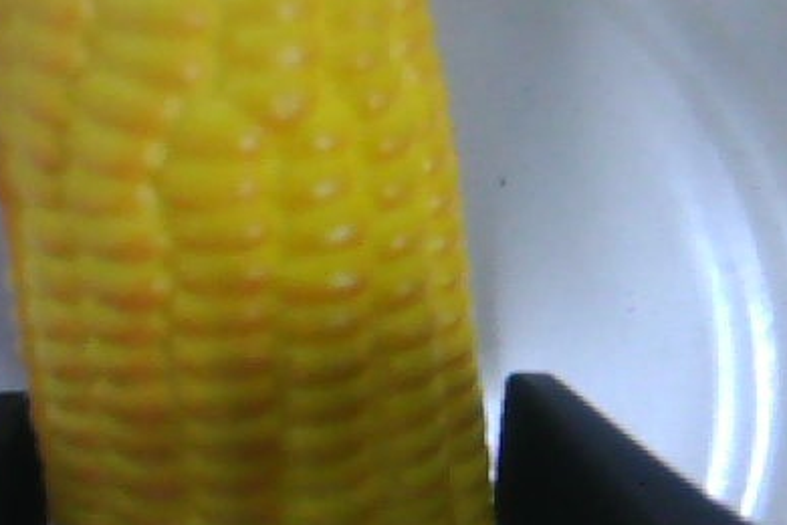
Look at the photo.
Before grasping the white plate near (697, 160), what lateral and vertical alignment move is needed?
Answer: right by 0.050 m / up by 0.034 m
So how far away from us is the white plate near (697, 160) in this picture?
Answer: 0.117 m
